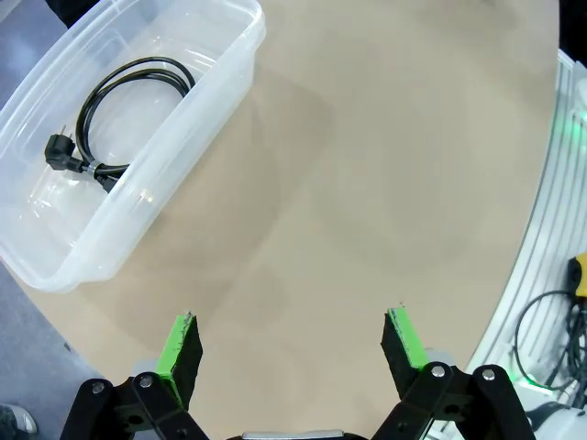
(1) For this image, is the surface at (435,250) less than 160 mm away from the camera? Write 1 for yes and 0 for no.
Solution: 0
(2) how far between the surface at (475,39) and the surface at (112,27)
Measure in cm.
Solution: 52.5 cm
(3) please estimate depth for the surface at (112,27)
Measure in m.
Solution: 0.310 m
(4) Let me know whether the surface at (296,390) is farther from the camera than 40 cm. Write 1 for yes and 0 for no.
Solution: 0
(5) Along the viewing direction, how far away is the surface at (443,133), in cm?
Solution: 37.1 cm
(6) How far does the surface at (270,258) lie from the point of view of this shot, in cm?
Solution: 33.2 cm
